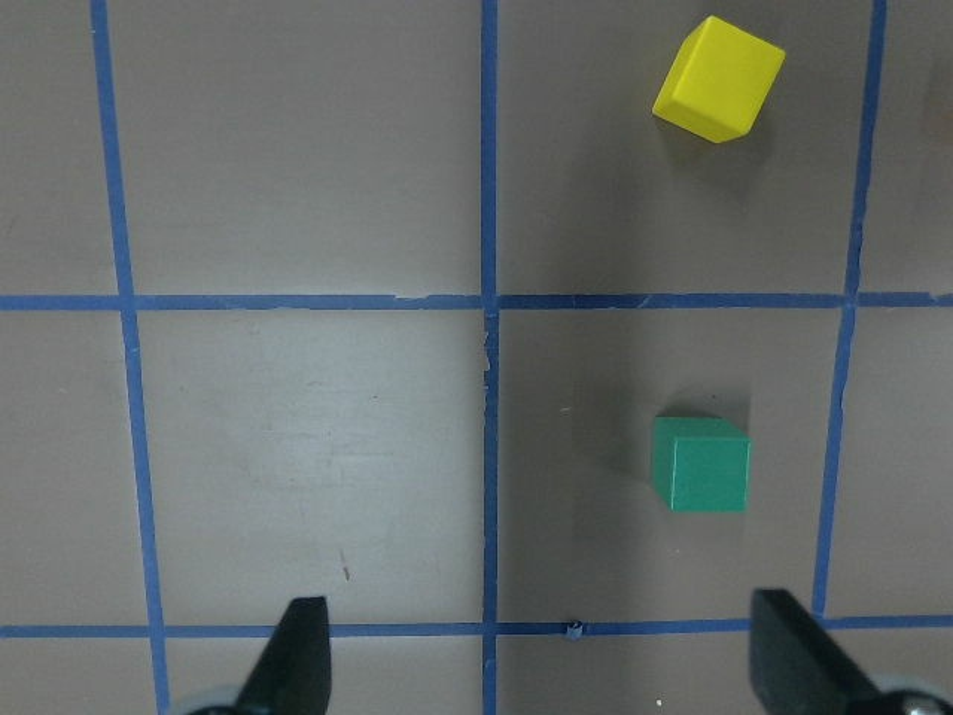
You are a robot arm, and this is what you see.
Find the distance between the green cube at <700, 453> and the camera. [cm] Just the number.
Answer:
42.8
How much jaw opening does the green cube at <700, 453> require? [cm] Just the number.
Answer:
6.1
